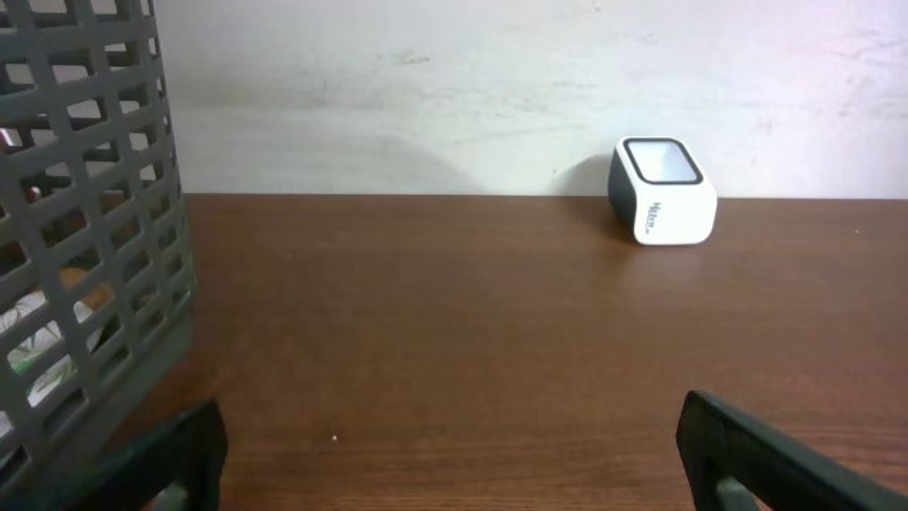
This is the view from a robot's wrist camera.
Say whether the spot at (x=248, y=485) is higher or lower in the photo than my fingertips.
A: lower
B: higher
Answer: A
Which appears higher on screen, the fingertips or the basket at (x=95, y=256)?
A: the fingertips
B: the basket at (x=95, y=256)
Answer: B
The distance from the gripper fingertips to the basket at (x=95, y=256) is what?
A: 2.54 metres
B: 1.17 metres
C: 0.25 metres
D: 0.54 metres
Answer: C
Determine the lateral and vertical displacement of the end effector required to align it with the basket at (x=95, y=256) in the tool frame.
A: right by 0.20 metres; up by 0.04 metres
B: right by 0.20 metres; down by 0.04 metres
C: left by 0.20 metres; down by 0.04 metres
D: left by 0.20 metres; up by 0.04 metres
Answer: C
